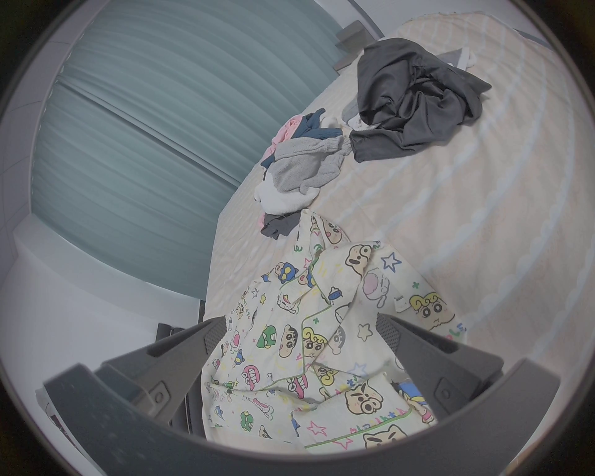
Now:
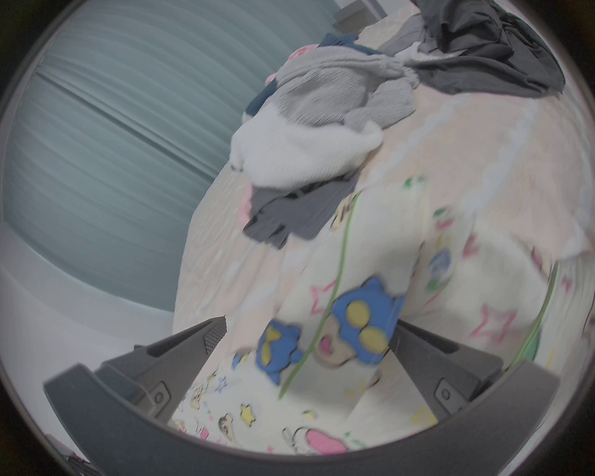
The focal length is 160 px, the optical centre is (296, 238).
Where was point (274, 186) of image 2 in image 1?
[273, 214]
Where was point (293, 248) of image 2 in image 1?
[280, 239]
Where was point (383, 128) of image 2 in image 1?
[319, 187]
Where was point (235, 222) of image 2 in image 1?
[255, 225]
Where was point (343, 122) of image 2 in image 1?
[300, 187]
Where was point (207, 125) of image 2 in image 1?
[231, 142]
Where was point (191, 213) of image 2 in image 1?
[216, 213]
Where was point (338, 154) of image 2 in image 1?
[295, 204]
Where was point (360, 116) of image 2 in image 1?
[308, 183]
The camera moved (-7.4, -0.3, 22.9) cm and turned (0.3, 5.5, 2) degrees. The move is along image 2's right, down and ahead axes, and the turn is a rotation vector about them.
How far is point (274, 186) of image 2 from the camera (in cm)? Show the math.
Match in image 1: (273, 214)
Lens distortion: small
Corrected for the turn = (273, 214) rotated by (-0.3, -5.5, -2) degrees = (256, 216)
Disparity in y = 216 - 186 = 30 px
Pixels from centre = 216 - 238 = -22 px
Depth = (focal length * move down - pixels from centre * move ahead) / disparity = (160 * (-0.3) - (-22) * 22.9) / 30 = (-48 - (-503.8)) / 30 = 455.8 / 30 = 15.2 cm
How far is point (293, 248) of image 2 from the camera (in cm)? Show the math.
Match in image 1: (280, 239)
Lens distortion: small
Corrected for the turn = (280, 239) rotated by (-0.3, -5.5, -2) degrees = (264, 241)
Disparity in x = 264 - 293 = -29 px
Pixels from centre = 264 - 296 = -32 px
Depth = (focal length * move right - pixels from centre * move ahead) / disparity = (160 * (-7.4) - (-32) * 22.9) / (-29) = (-1184 - (-732.8)) / (-29) = -451.2 / (-29) = 15.6 cm
